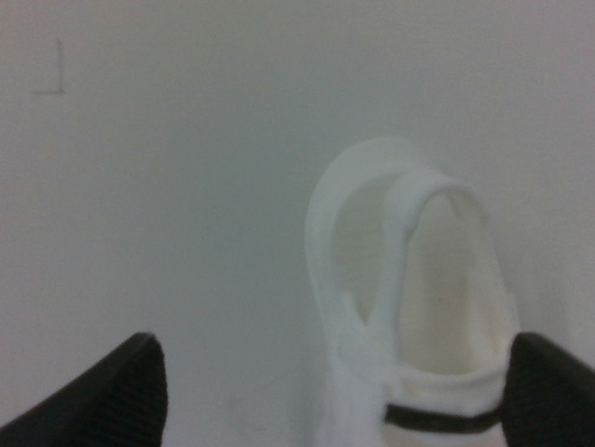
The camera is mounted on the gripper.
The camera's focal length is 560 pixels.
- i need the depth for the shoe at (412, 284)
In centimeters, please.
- ~18.2 cm
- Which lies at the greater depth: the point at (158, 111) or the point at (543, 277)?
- the point at (543, 277)
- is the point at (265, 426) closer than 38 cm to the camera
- yes
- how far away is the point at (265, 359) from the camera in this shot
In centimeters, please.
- ~17.6 cm
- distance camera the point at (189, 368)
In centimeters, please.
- ~17.2 cm
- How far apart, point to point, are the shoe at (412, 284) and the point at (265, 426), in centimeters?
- ~6.4 cm
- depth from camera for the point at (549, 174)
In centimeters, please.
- ~19.7 cm
